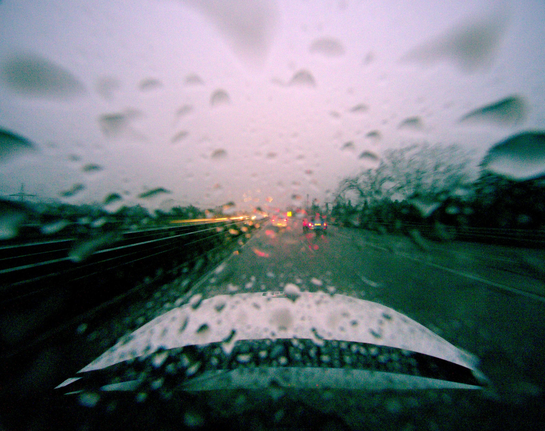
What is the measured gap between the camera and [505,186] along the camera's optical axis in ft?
60.3

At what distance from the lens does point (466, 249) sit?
886 centimetres

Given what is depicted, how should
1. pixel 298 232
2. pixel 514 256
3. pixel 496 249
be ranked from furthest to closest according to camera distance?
pixel 298 232 → pixel 496 249 → pixel 514 256

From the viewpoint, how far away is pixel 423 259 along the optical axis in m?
6.95

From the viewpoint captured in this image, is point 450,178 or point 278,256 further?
point 450,178

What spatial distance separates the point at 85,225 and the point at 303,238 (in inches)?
718

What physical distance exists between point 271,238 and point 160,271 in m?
17.0

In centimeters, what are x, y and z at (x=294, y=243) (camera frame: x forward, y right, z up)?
(1120, 98, -160)

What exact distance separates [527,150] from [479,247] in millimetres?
35939

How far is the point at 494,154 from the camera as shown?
31648 millimetres

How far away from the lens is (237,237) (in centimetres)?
1344

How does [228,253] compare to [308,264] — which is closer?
[308,264]

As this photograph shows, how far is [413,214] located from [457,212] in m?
14.2

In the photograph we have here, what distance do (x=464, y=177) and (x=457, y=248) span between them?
2173 centimetres

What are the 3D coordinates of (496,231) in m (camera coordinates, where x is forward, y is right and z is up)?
(11.14, 12.05, -0.93)

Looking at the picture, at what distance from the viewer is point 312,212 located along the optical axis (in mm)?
15567

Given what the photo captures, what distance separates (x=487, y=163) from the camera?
3157cm

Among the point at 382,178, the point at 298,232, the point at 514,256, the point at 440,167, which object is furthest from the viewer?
the point at 382,178

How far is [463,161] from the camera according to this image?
2460 cm

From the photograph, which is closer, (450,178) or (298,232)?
(298,232)

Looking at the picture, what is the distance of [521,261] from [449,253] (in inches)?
69.5

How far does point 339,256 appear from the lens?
7181 mm

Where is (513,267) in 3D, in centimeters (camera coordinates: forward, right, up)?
(582, 678, -150)
